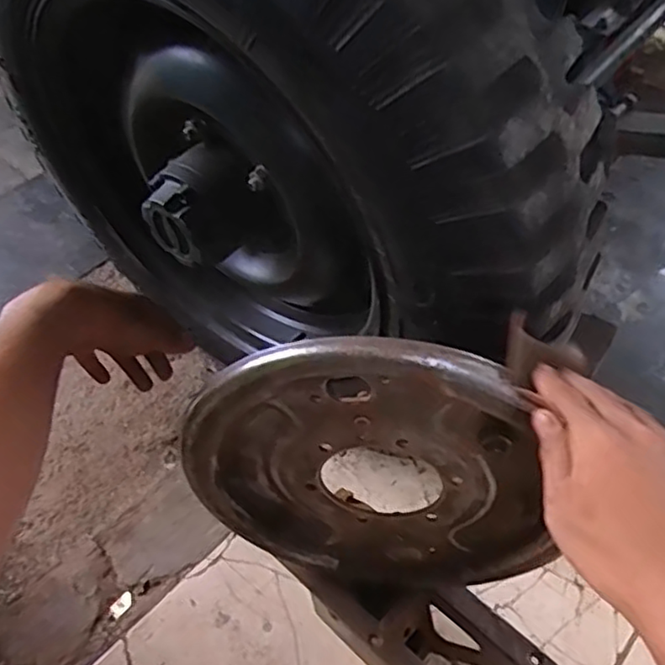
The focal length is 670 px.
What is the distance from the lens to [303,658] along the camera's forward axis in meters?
0.683

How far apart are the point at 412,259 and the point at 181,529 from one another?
0.470 metres

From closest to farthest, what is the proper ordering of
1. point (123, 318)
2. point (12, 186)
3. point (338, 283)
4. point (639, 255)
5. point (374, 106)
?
point (374, 106) → point (123, 318) → point (338, 283) → point (639, 255) → point (12, 186)

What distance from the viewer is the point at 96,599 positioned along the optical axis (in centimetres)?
72.3

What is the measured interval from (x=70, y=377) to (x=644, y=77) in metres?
1.328

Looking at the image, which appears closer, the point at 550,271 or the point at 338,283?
the point at 550,271

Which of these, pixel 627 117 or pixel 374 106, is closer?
pixel 374 106

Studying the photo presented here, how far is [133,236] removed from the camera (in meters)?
0.812

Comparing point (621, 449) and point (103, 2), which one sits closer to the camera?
point (621, 449)

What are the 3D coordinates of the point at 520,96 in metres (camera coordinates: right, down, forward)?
(0.111, -0.139, 0.397)

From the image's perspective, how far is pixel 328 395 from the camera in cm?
43.8

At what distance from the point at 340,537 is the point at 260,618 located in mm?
204

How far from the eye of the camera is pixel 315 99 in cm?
43.3

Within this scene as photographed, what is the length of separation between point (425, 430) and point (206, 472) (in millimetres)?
174

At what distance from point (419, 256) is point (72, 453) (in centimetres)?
57.8

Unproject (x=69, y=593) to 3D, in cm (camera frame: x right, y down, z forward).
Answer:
(-29.2, 28.9, 73.1)

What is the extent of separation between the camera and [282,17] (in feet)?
1.293

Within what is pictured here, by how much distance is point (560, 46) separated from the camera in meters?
0.414

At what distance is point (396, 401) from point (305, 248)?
25.8cm

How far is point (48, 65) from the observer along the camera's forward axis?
643 millimetres

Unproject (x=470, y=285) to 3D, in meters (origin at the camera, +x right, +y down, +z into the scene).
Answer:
(0.096, -0.033, 0.469)

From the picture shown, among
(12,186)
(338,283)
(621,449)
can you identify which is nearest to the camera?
(621,449)

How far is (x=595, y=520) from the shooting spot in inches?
12.23
